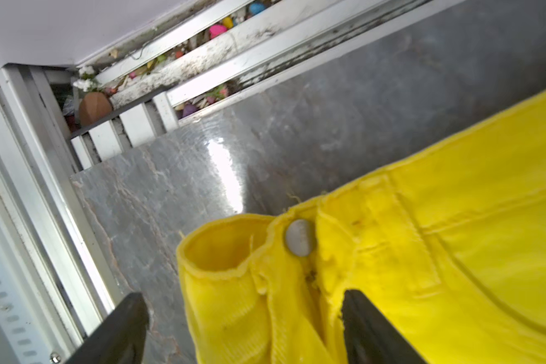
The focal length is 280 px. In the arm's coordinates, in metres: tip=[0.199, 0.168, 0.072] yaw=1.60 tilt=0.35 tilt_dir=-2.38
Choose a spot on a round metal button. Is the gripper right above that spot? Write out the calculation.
Round metal button: at (300, 237)
Where the gripper would land: (263, 220)
Gap right in the image: about 0.020 m
Gap up in the image: about 0.004 m
Image right, in the arm's axes = (cos(yaw), sin(yaw)) = (cos(1.60), sin(1.60)) = (-0.029, 1.000)
Image up, in the arm's axes = (-sin(yaw), cos(yaw)) = (-1.000, -0.029)
Move = gap right * image right + gap up * image up = 0.020 * (-0.029, 1.000) + 0.004 * (-1.000, -0.029) = (-0.005, 0.020) m
Target = tip + move = (0.199, 0.168) + (-0.005, 0.020) = (0.194, 0.188) m
Distance to move = sqrt((-0.005)^2 + 0.020^2) = 0.021 m
Lined up (within 0.02 m)? 0.021 >= 0.02, so no
